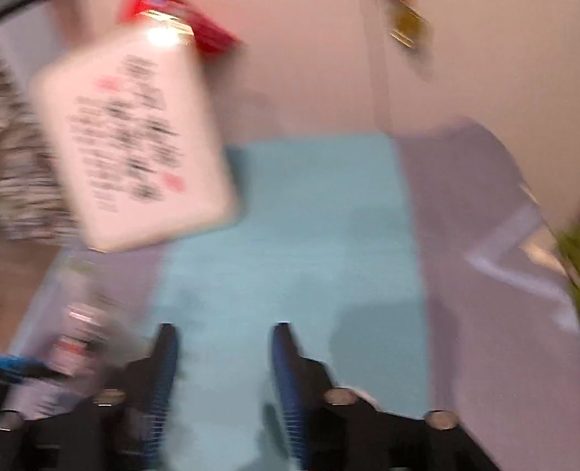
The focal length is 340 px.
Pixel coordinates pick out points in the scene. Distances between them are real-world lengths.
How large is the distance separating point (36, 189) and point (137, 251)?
0.988 metres

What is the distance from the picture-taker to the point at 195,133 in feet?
1.089

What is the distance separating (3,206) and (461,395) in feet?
5.609

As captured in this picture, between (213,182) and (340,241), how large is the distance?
0.145 metres

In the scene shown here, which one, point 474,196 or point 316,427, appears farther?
point 474,196

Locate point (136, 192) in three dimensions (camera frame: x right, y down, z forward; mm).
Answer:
(-168, -49, 348)

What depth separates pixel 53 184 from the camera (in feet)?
3.113

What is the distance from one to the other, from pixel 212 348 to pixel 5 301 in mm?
1393

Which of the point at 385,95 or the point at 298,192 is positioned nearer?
the point at 298,192

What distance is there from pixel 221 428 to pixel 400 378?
0.453 feet

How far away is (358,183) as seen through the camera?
0.382 metres

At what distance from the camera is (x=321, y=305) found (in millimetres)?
286

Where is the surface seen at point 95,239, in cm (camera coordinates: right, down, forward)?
(-23.4, 0.4, 36.5)

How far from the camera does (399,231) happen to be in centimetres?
32.5

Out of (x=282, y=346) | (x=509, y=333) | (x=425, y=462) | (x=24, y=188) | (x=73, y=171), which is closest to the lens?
(x=425, y=462)

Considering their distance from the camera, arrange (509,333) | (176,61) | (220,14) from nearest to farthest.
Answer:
(509,333), (176,61), (220,14)

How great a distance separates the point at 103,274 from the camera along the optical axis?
35.1cm

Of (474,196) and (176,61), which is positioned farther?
(474,196)

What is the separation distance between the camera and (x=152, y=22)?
285 mm

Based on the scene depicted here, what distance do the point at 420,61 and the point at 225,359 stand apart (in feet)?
1.752

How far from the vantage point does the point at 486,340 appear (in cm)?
23.5

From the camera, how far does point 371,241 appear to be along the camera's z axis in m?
0.322

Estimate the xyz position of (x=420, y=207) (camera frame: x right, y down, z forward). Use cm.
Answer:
(13.8, -2.9, 34.1)
